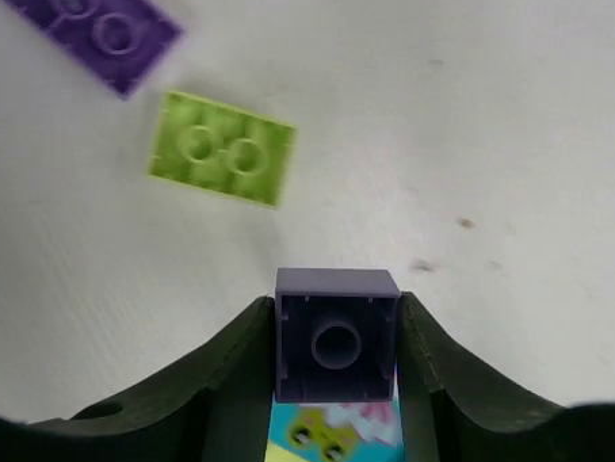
How far does the camera sit from the dull purple square brick at (336, 344)?
about 13.3 centimeters
what is distance of pixel (88, 214) to the camera
about 20.7 centimeters
Compute the depth of the lime brick at (221, 149) in camera coordinates.
about 19.1 centimeters
I want the depth gap: how far behind pixel (232, 439) is pixel (163, 282)?
about 12.6 centimeters
Which is at less depth: pixel (534, 357) or pixel (91, 187)?
pixel (91, 187)
What's the z-distance of pixel (291, 424) from the camera?
about 19.8 centimeters
distance camera pixel (594, 161)
about 23.7 centimeters
